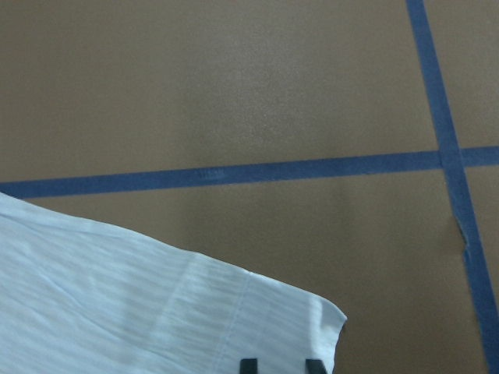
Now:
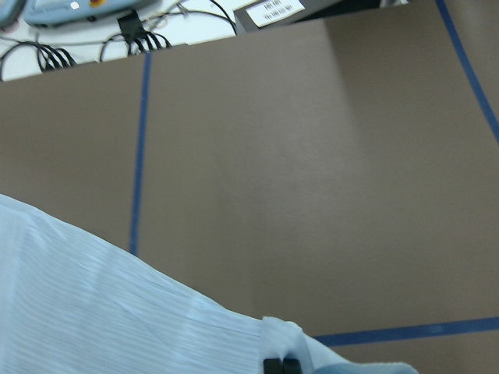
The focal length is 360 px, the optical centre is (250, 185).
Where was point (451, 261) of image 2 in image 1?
[270, 81]
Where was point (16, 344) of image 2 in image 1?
out of view
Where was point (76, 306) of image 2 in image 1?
out of view
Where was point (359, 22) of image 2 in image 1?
out of view
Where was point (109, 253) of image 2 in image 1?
out of view
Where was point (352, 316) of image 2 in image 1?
[98, 156]
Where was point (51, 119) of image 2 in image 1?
out of view
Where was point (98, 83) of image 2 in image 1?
out of view
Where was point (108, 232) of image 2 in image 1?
out of view
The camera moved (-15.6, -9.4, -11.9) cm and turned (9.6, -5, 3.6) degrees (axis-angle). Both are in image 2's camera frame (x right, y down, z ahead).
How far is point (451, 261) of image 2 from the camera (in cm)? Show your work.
Match in image 1: (270, 81)
Lens distortion: small
With the camera's turn undone = (270, 81) rotated by (-9.6, 5, -3.6) degrees = (296, 141)
Parallax in x = 296 - 451 = -155 px
Pixels from centre = 296 - 250 = 46 px
Depth = (focal length * move right - pixels from centre * move ahead) / parallax = (360 * (-15.6) - 46 * (-11.9)) / (-155) = (-5616 - (-547.4)) / (-155) = -5068.6 / (-155) = 32.7 cm
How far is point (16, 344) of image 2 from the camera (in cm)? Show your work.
Match in image 1: out of view, so can't triangulate
Estimated depth ≈ 35.7 cm
